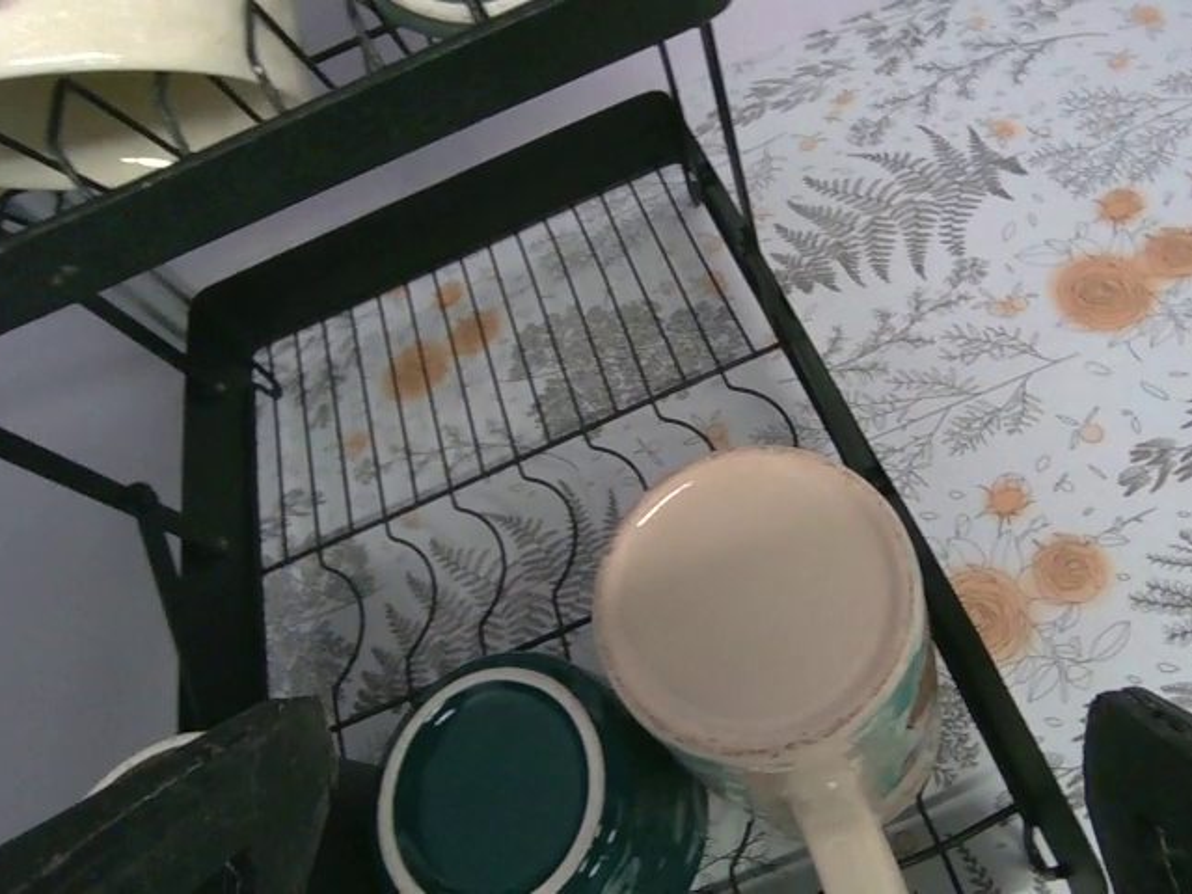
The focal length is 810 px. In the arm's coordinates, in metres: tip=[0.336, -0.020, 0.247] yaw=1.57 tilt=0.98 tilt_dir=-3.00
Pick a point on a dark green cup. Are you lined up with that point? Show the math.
Dark green cup: at (537, 799)
Spot straight below the gripper: (806, 826)
Offset right in the image ≈ -0.075 m
Offset up in the image ≈ 0.009 m
Image right, in the arm's axes = (cos(yaw), sin(yaw)) = (cos(1.57), sin(1.57)) = (0.001, 1.000)
Image up, in the arm's axes = (-sin(yaw), cos(yaw)) = (-1.000, 0.001)
Move = offset right × image right + offset up × image up = -0.075 × (0.001, 1.000) + 0.009 × (-1.000, 0.001) = (-0.009, -0.075) m
Target = tip + move = (0.336, -0.020) + (-0.009, -0.075) = (0.327, -0.095) m
Length of the move = √((-0.009)² + (-0.075)²) = 0.076 m
Lined up (within 0.02 m)? 0.076 ≥ 0.02, so no
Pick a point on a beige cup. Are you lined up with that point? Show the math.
Beige cup: at (768, 656)
Spot straight below the gripper: (806, 826)
Offset right in the image ≈ -0.002 m
Offset up in the image ≈ 0.029 m
Image right, in the arm's axes = (cos(yaw), sin(yaw)) = (cos(1.57), sin(1.57)) = (0.001, 1.000)
Image up, in the arm's axes = (-sin(yaw), cos(yaw)) = (-1.000, 0.001)
Move = offset right × image right + offset up × image up = -0.002 × (0.001, 1.000) + 0.029 × (-1.000, 0.001) = (-0.029, -0.002) m
Target = tip + move = (0.336, -0.020) + (-0.029, -0.002) = (0.307, -0.022) m
Length of the move = √((-0.029)² + (-0.002)²) = 0.029 m
Lined up (within 0.02 m)? 0.029 ≥ 0.02, so no
